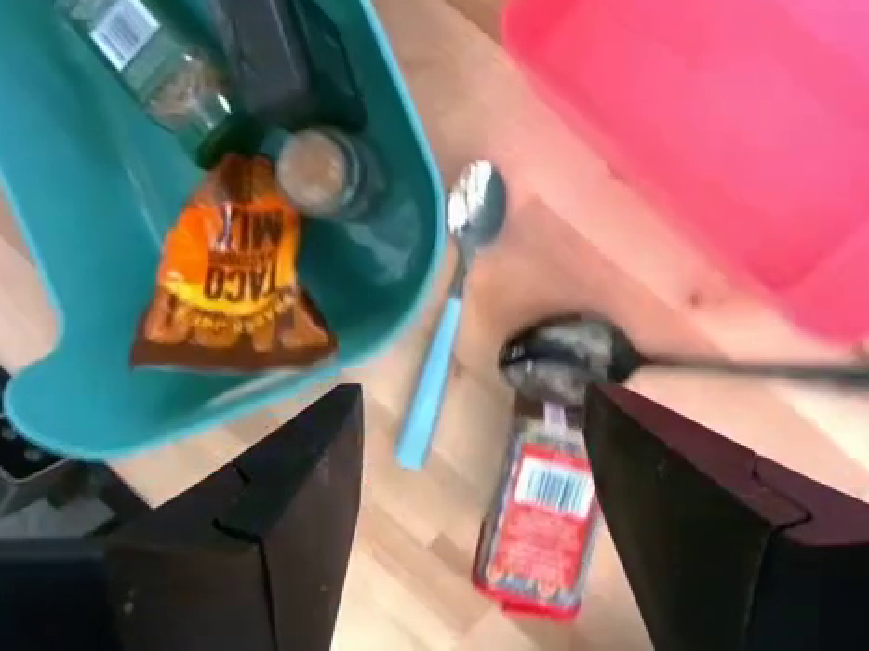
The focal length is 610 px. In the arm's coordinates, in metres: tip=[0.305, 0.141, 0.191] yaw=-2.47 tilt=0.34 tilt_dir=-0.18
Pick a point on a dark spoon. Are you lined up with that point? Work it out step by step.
Dark spoon: pixel (583, 354)
Going straight down, the gripper lands at: (543, 308)
Error right in the picture ~ 0.019 m
Error up in the picture ~ -0.021 m
Picture right, in the arm's axes = (cos(yaw), sin(yaw)) = (cos(-2.47), sin(-2.47)) = (-0.783, -0.622)
Picture up, in the arm's axes = (-sin(yaw), cos(yaw)) = (0.622, -0.783)
Move = error right * picture right + error up * picture up = 0.019 * (-0.783, -0.622) + (-0.021) * (0.622, -0.783) = (-0.028, 0.005) m
Target = tip + move = (0.305, 0.141) + (-0.028, 0.005) = (0.277, 0.146) m
Distance to move = sqrt((-0.028)**2 + 0.005**2) = 0.028 m
Lined up (within 0.02 m)? 0.028 >= 0.02, so no
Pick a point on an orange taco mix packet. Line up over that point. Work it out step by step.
Orange taco mix packet: pixel (226, 261)
Going straight down, the gripper lands at: (543, 308)
Error right in the picture ~ -0.125 m
Error up in the picture ~ 0.026 m
Picture right, in the arm's axes = (cos(yaw), sin(yaw)) = (cos(-2.47), sin(-2.47)) = (-0.783, -0.622)
Picture up, in the arm's axes = (-sin(yaw), cos(yaw)) = (0.622, -0.783)
Move = error right * picture right + error up * picture up = -0.125 * (-0.783, -0.622) + 0.026 * (0.622, -0.783) = (0.114, 0.057) m
Target = tip + move = (0.305, 0.141) + (0.114, 0.057) = (0.419, 0.198) m
Distance to move = sqrt(0.114**2 + 0.057**2) = 0.127 m
Already lined up (within 0.02 m)? 0.127 >= 0.02, so no
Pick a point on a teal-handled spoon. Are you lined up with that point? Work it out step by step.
Teal-handled spoon: pixel (451, 300)
Going straight down, the gripper lands at: (543, 308)
Error right in the picture ~ -0.047 m
Error up in the picture ~ 0.004 m
Picture right, in the arm's axes = (cos(yaw), sin(yaw)) = (cos(-2.47), sin(-2.47)) = (-0.783, -0.622)
Picture up, in the arm's axes = (-sin(yaw), cos(yaw)) = (0.622, -0.783)
Move = error right * picture right + error up * picture up = -0.047 * (-0.783, -0.622) + 0.004 * (0.622, -0.783) = (0.039, 0.026) m
Target = tip + move = (0.305, 0.141) + (0.039, 0.026) = (0.344, 0.167) m
Distance to move = sqrt(0.039**2 + 0.026**2) = 0.047 m
Lined up (within 0.02 m)? 0.047 >= 0.02, so no
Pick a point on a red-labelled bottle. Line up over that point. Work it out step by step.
Red-labelled bottle: pixel (529, 512)
Going straight down, the gripper lands at: (543, 308)
Error right in the picture ~ -0.001 m
Error up in the picture ~ -0.082 m
Picture right, in the arm's axes = (cos(yaw), sin(yaw)) = (cos(-2.47), sin(-2.47)) = (-0.783, -0.622)
Picture up, in the arm's axes = (-sin(yaw), cos(yaw)) = (0.622, -0.783)
Move = error right * picture right + error up * picture up = -0.001 * (-0.783, -0.622) + (-0.082) * (0.622, -0.783) = (-0.050, 0.065) m
Target = tip + move = (0.305, 0.141) + (-0.050, 0.065) = (0.255, 0.206) m
Distance to move = sqrt((-0.050)**2 + 0.065**2) = 0.082 m
Already lined up (within 0.02 m)? 0.082 >= 0.02, so no
